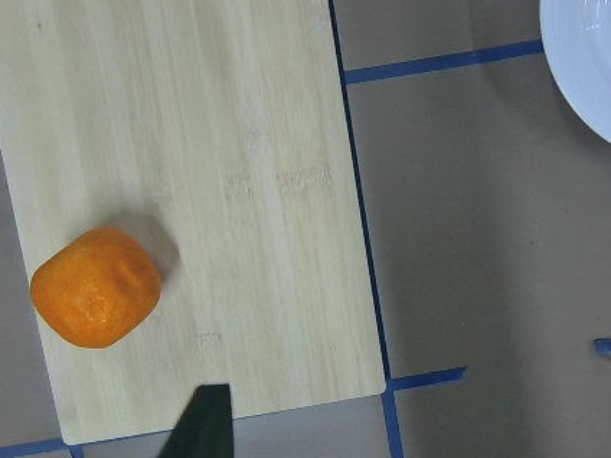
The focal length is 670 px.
Does reaching the orange at (94, 291) mean moving the hand left or right?
left
What forward distance along the gripper's axis separates the fingertips from the orange at (94, 291)?
approx. 24.9 centimetres
